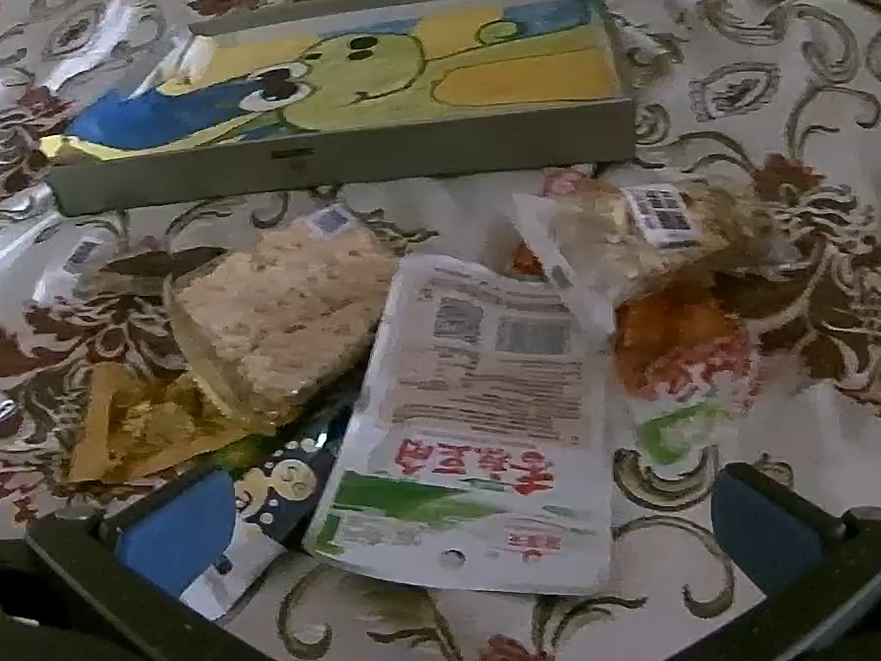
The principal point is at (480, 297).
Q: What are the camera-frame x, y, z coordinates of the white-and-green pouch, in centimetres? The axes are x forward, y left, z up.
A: (27.4, -0.2, -4.8)
